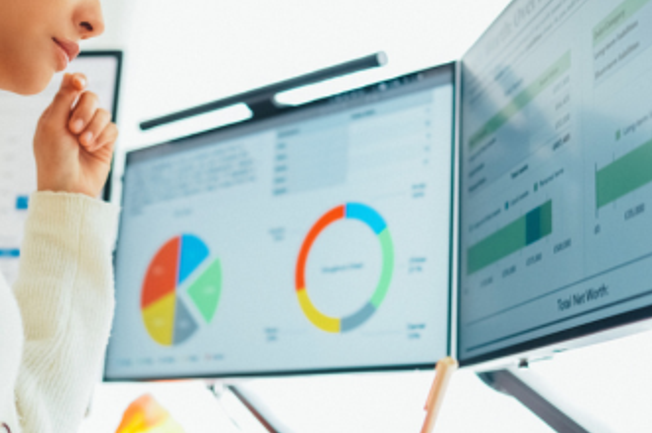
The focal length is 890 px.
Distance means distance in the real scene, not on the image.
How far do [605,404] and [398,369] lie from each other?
12.1 inches

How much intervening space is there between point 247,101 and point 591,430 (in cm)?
74

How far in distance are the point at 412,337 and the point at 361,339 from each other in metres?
0.08

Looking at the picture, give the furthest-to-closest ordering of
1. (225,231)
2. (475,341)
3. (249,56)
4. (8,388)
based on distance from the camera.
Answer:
(249,56) → (225,231) → (475,341) → (8,388)

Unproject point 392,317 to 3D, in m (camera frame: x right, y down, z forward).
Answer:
(0.08, 0.13, 1.16)

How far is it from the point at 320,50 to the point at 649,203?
121 centimetres

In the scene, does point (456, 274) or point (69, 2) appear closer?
point (69, 2)

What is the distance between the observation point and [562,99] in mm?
902

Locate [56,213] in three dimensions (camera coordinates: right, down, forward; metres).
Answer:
(-0.33, 0.00, 1.07)

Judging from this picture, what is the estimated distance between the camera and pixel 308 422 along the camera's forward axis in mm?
1645

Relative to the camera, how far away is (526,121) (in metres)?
0.98

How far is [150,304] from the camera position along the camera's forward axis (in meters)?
1.46

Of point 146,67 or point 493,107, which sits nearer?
point 493,107

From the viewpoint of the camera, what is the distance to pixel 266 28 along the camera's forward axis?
6.52ft

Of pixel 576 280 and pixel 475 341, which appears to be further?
pixel 475 341

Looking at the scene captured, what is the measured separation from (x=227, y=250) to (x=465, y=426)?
0.46m

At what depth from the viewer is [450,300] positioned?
1.11 meters

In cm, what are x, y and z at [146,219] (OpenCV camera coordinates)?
(-31, 1, 152)

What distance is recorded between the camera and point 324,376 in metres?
1.23

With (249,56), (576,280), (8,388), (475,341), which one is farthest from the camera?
(249,56)

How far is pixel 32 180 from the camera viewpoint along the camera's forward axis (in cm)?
197

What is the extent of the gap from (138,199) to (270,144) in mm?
303

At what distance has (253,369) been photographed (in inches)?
51.0
